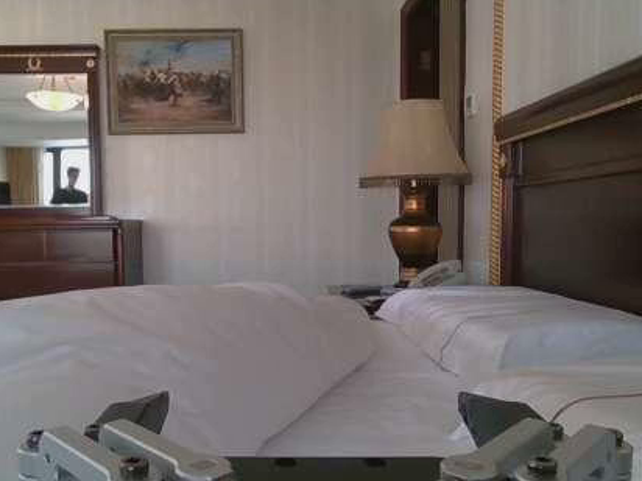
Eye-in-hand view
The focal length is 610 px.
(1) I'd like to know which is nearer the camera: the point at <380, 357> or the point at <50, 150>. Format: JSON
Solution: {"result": "point at <380, 357>"}
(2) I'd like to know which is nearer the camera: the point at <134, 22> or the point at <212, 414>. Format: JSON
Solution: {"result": "point at <212, 414>"}
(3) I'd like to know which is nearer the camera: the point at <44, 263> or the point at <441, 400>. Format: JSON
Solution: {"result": "point at <441, 400>"}
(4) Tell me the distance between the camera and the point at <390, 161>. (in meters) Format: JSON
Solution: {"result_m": 2.26}
